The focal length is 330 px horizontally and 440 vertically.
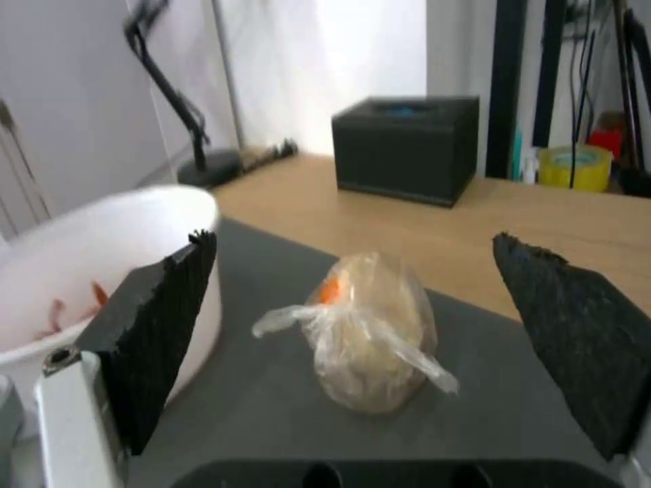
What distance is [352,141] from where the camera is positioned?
52.7cm

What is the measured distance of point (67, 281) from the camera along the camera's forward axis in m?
0.366

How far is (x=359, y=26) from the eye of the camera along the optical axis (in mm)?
591

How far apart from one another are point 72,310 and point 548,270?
1.469 ft

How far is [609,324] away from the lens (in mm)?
76

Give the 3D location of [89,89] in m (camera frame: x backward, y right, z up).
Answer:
(-0.909, -0.671, 0.325)

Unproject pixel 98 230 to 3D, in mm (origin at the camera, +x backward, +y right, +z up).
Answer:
(-388, -275, 12)

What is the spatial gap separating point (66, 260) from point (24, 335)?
0.072 m

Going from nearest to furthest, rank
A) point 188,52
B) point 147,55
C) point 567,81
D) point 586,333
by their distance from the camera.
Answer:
point 586,333 → point 147,55 → point 188,52 → point 567,81

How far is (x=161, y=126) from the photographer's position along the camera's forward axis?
1.106 m

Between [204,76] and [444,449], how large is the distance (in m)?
0.884

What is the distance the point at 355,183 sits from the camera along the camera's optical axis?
0.554 m

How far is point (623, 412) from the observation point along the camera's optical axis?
2.86 inches

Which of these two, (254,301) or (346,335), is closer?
(346,335)

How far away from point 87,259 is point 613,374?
46.3 cm

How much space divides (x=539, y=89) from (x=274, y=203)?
895 mm

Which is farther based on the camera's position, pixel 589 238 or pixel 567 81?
pixel 567 81

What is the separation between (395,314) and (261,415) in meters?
0.119

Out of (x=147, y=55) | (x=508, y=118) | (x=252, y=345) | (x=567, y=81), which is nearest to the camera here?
(x=252, y=345)

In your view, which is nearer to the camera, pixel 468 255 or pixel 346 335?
pixel 346 335

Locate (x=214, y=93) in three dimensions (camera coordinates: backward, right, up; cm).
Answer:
(-86.6, -30.3, 29.7)

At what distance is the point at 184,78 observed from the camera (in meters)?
0.926

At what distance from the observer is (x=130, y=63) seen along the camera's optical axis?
3.310 ft
